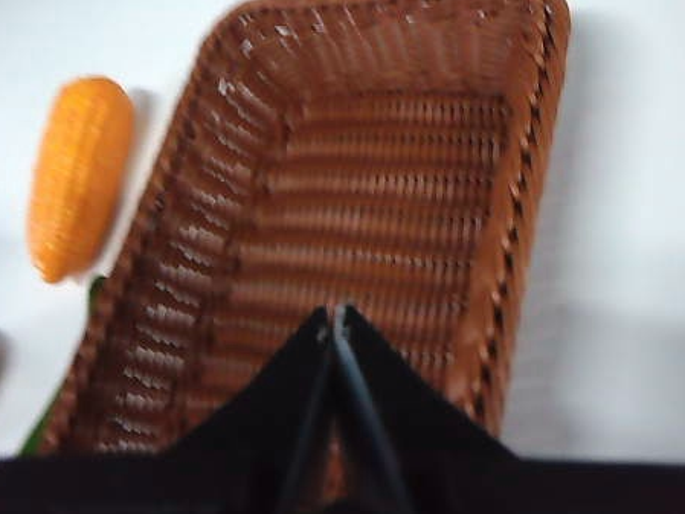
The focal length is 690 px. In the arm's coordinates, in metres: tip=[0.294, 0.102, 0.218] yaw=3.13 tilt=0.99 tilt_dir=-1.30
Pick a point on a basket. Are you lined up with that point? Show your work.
Basket: pixel (356, 147)
Spot straight below the gripper: (520, 505)
Offset right in the image ≈ -0.061 m
Offset up in the image ≈ 0.180 m
Image right, in the arm's axes = (cos(yaw), sin(yaw)) = (cos(3.13), sin(3.13)) = (-1.000, 0.012)
Image up, in the arm's axes = (-sin(yaw), cos(yaw)) = (-0.012, -1.000)
Move = offset right · image right + offset up · image up = -0.061 · (-1.000, 0.012) + 0.180 · (-0.012, -1.000) = (0.059, -0.181) m
Goal = tip + move = (0.294, 0.102) + (0.059, -0.181) = (0.353, -0.079) m
Distance to move = √(0.059² + (-0.181)²) = 0.190 m
Lined up (within 0.02 m)? 0.190 ≥ 0.02, so no
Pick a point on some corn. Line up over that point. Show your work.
Corn: pixel (81, 163)
Spot straight below the gripper: (520, 505)
Offset right in the image ≈ -0.220 m
Offset up in the image ≈ 0.187 m
Image right, in the arm's axes = (cos(yaw), sin(yaw)) = (cos(3.13), sin(3.13)) = (-1.000, 0.012)
Image up, in the arm's axes = (-sin(yaw), cos(yaw)) = (-0.012, -1.000)
Move = offset right · image right + offset up · image up = -0.220 · (-1.000, 0.012) + 0.187 · (-0.012, -1.000) = (0.218, -0.190) m
Goal = tip + move = (0.294, 0.102) + (0.218, -0.190) = (0.512, -0.088) m
Distance to move = √(0.218² + (-0.190)²) = 0.289 m
Lined up to begin with (within 0.02 m)? 0.289 ≥ 0.02, so no
